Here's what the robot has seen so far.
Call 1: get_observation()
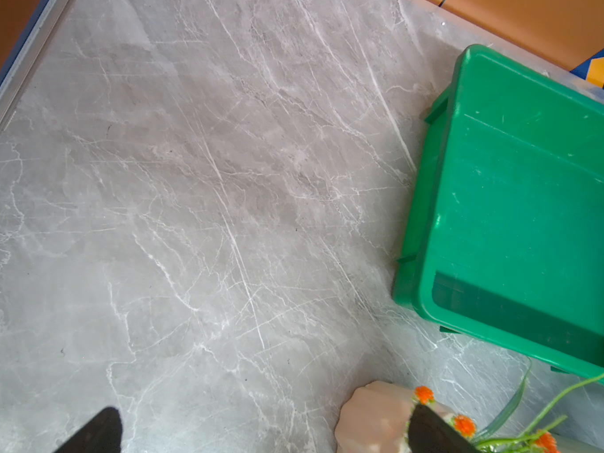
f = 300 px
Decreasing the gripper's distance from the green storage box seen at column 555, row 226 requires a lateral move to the right.
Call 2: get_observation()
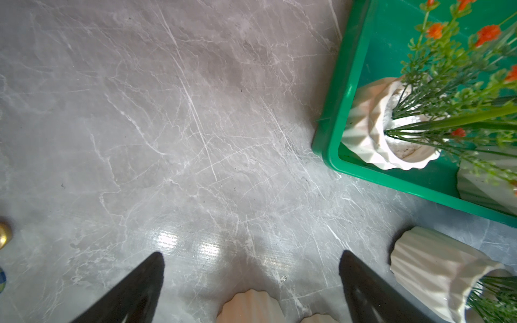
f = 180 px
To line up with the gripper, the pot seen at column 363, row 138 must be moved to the left in this image.
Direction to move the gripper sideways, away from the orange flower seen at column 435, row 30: left.
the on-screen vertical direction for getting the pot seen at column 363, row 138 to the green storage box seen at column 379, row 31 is up
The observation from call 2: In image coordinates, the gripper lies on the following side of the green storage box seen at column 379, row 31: left.
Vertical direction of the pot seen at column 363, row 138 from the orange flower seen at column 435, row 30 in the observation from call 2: down
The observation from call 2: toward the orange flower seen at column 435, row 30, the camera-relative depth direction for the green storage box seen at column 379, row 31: closer
